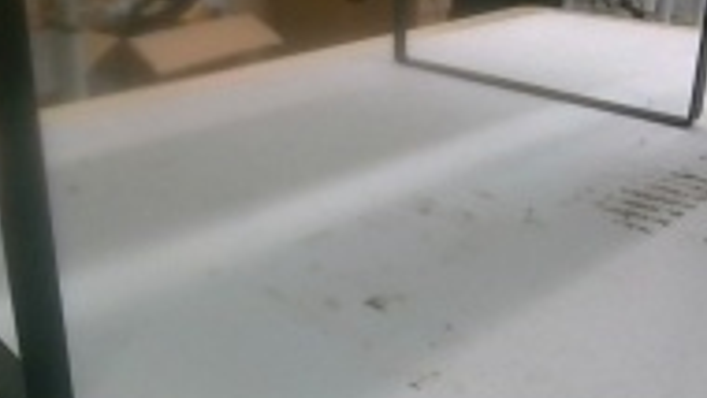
Of the spot at pixel (x=500, y=210) and the spot at pixel (x=522, y=358), the more distant from the viewpoint is the spot at pixel (x=500, y=210).
The spot at pixel (x=448, y=213) appears at a camera distance of 333 millimeters.
The z-distance from the camera to the spot at pixel (x=664, y=254) is 306 millimeters.
From the look of it, the spot at pixel (x=515, y=362) is 241 millimeters from the camera.
Of the spot at pixel (x=366, y=314) and the spot at pixel (x=649, y=210), the camera is closer to the spot at pixel (x=366, y=314).
The 3D distance between the spot at pixel (x=500, y=210) and the spot at pixel (x=515, y=362) comes to 105 millimeters.
The 3D distance between the spot at pixel (x=366, y=314) and the spot at pixel (x=522, y=358) comes to 49 millimeters.
